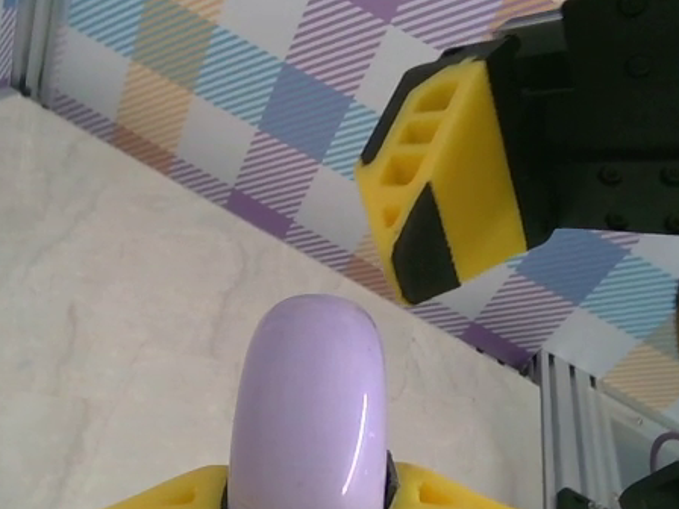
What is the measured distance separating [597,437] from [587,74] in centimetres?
61.2

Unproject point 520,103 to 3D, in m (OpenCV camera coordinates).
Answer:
(0.049, -0.041, 0.166)

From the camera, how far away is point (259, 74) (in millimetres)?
690

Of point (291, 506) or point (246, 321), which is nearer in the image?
point (291, 506)

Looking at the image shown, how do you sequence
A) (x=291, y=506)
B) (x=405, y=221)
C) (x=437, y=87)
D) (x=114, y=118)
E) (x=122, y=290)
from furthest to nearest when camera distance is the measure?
1. (x=114, y=118)
2. (x=122, y=290)
3. (x=437, y=87)
4. (x=405, y=221)
5. (x=291, y=506)

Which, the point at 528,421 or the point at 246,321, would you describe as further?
the point at 528,421

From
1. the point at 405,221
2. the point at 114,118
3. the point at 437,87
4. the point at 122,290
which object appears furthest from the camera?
the point at 114,118

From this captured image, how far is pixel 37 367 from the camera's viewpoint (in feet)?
1.416

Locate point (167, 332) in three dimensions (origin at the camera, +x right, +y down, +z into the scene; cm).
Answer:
(-15.2, 6.9, 51.5)

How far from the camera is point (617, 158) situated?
168 millimetres

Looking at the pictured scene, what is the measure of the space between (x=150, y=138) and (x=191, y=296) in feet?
0.967

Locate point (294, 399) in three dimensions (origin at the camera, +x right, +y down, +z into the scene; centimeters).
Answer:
(-0.5, 1.7, 6.9)

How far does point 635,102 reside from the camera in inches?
6.20

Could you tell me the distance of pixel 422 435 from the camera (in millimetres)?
557

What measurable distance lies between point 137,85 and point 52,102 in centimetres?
13.1

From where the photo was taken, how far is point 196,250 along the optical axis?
61.5cm

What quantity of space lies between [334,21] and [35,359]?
0.448 metres

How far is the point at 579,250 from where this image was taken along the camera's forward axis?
69.4 centimetres

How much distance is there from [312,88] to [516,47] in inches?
21.36

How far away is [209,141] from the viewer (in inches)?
29.29

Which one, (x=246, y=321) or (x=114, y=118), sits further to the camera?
(x=114, y=118)

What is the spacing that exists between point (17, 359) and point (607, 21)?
436mm

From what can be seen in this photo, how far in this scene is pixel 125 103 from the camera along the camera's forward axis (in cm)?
74.8
